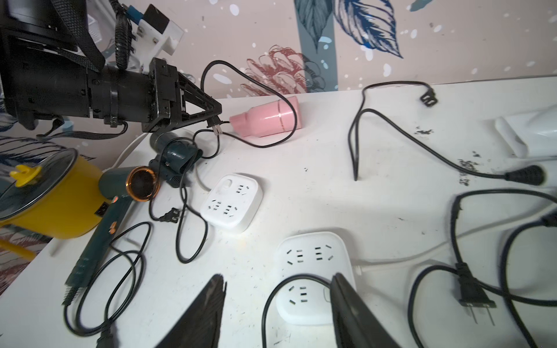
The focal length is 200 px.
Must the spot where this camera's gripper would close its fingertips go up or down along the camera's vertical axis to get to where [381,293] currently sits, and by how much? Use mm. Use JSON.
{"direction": "down", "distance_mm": 87}

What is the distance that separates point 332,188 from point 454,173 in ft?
0.595

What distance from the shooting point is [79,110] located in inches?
8.01

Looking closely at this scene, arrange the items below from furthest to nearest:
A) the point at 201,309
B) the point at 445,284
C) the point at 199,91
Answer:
the point at 199,91 → the point at 445,284 → the point at 201,309

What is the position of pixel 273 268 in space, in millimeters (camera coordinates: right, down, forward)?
(-6, 134, 291)

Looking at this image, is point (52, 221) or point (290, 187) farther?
point (52, 221)

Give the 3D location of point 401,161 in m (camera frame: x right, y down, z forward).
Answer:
(0.214, -0.016, 0.335)

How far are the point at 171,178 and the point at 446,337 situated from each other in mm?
496

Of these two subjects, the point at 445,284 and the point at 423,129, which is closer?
the point at 445,284

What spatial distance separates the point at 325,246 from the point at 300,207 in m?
0.090

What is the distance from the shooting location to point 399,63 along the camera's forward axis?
1.457ft

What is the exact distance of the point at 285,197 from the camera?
1.176 ft

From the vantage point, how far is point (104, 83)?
208mm

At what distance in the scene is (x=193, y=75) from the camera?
0.672 metres

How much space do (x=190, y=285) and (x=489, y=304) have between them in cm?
37.2

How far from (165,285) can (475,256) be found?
0.439 metres

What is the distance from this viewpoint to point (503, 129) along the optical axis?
289 mm

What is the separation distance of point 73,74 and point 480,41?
636 millimetres

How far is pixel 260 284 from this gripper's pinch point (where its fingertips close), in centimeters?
21.4

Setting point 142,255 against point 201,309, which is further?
point 142,255

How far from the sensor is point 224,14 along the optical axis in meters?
0.497

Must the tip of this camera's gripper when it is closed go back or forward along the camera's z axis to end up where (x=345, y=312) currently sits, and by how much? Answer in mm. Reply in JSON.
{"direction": "back", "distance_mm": 20}

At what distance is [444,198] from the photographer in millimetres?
281

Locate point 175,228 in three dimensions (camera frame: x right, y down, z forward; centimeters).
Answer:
(-20.1, 10.5, 38.7)

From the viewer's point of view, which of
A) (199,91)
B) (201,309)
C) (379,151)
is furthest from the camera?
(379,151)

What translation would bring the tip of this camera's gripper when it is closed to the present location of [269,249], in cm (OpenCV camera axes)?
(-1.3, 6.4, 21.5)

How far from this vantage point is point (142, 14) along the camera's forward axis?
0.804ft
